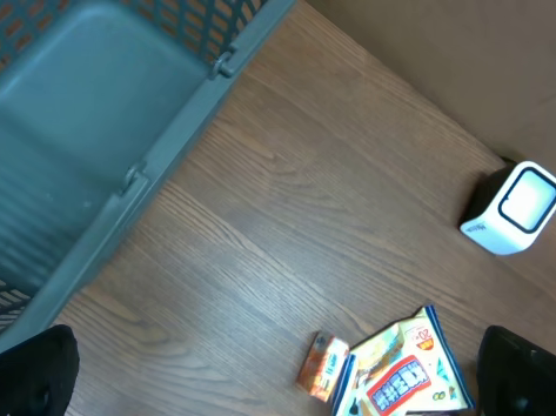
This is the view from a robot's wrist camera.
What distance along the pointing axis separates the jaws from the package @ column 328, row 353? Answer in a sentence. It's 27cm.
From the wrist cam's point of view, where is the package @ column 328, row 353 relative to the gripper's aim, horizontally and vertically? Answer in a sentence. Translate 7cm to the right and 29cm down.
